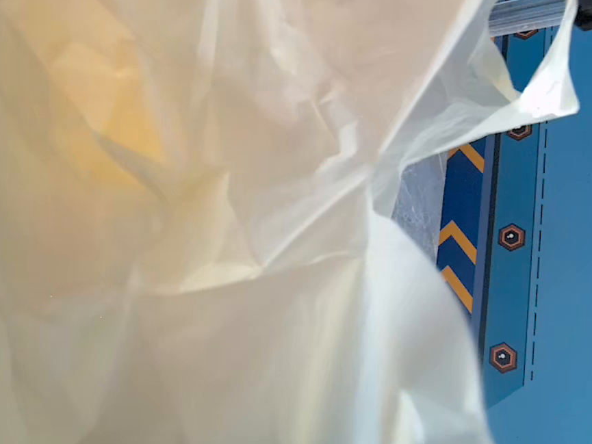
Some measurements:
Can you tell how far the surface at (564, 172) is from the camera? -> 83cm
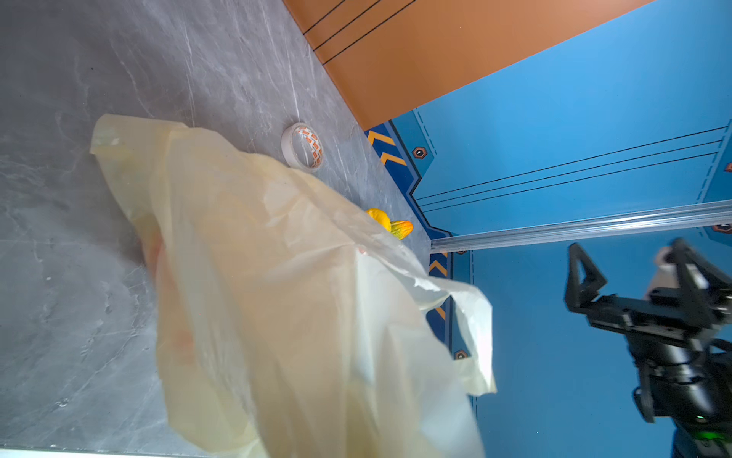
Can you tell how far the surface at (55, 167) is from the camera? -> 25cm
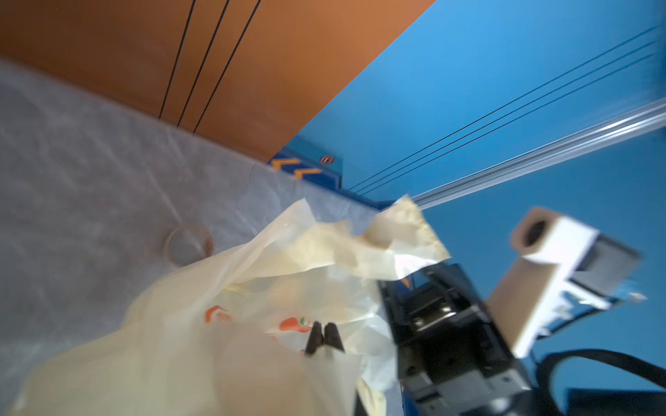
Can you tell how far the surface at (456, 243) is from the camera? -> 82cm
